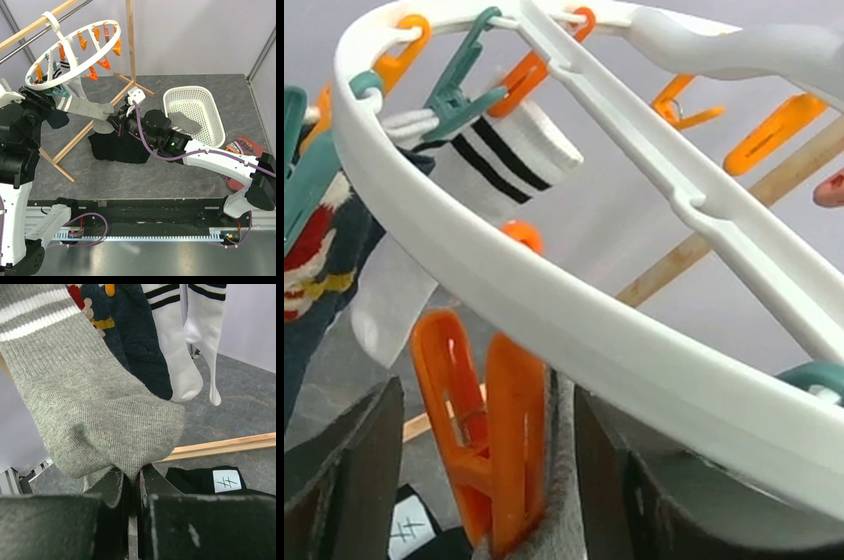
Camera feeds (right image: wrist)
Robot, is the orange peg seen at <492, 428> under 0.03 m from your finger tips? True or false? True
